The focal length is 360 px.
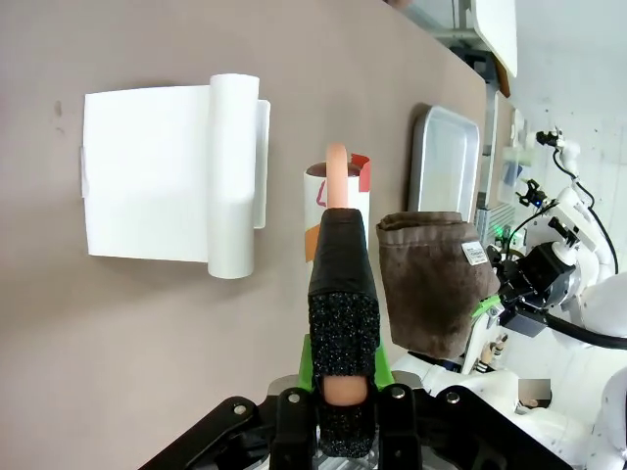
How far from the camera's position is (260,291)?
33.3 cm

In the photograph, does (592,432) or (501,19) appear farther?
(501,19)

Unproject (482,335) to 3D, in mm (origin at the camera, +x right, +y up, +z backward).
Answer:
(1057, -594, -2004)

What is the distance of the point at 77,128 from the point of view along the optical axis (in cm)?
17.7

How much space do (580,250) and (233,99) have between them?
448 mm

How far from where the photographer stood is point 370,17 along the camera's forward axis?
36.7 centimetres

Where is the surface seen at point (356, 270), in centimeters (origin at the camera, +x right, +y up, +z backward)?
(1.3, -0.9, -10.9)

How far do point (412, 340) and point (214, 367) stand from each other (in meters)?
0.218

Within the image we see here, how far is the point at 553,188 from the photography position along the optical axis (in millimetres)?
2672

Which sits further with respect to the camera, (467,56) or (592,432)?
(467,56)

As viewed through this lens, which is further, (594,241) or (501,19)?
(501,19)

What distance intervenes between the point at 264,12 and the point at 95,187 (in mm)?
198

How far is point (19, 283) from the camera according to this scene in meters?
0.166

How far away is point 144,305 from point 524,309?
0.381 m

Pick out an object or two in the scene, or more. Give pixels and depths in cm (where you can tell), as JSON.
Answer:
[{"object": "stand", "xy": [168, 187], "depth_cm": 18.9}, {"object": "roller", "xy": [335, 201]}]

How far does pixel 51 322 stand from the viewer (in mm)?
186

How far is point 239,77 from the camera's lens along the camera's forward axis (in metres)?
0.162

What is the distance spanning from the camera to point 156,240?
0.649 feet
